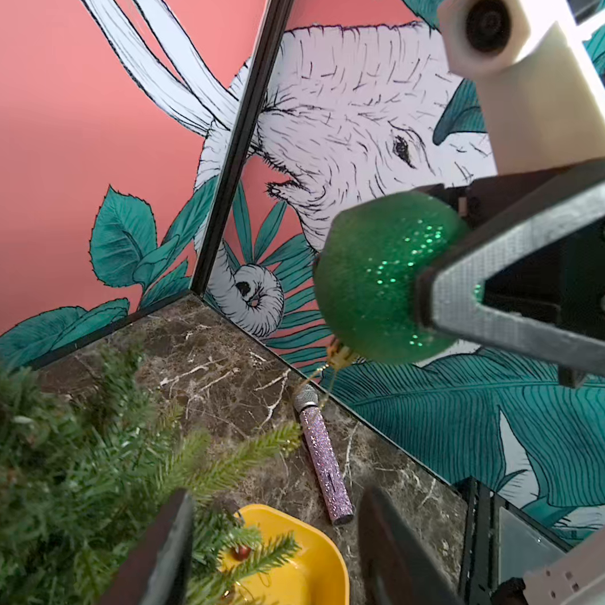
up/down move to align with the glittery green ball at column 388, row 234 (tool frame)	Up by 50 millimeters
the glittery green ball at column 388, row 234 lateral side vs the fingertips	Right
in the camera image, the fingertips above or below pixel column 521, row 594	Above
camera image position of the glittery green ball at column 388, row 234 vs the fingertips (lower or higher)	Higher
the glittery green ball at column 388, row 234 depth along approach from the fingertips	46 millimeters
